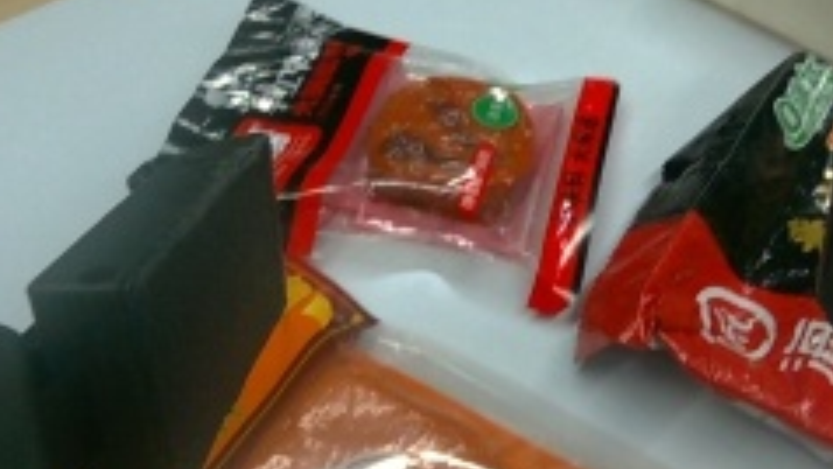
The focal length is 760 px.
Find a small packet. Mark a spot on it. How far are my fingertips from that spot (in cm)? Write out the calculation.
Where the fingertips would meet: at (540, 177), depth ≈ 10.8 cm
Small packet: at (442, 155), depth ≈ 26.1 cm
Ahead = object depth − fingertip depth = 26.1 − 10.8 = 15.3 cm
Right of the fingertips ≈ -2.7 cm
Down from the fingertips ≈ -1.4 cm
Distance = √(ahead² + right² + down²) = √(15.3² + (-2.7)² + (-1.4)²) = 15.6 cm
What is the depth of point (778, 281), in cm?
23.3
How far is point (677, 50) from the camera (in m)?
0.332
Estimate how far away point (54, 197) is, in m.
0.275
